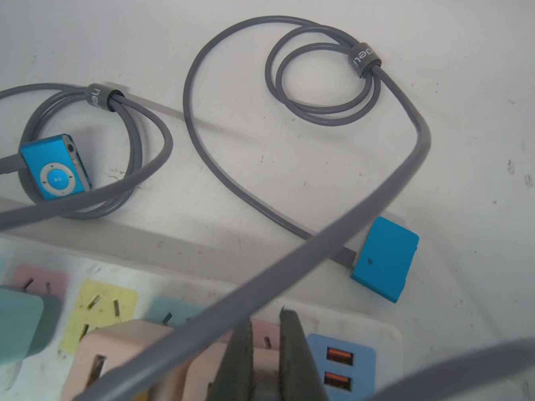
1. how far till the fingertips are even with the white power strip seen at x=366, y=325
A) 7.4 cm B) 3.8 cm
B) 3.8 cm
2. Give the horizontal offset in the image from the fingertips to the white power strip seen at x=366, y=325.
A) right by 6.0 cm B) left by 6.0 cm
A) right by 6.0 cm
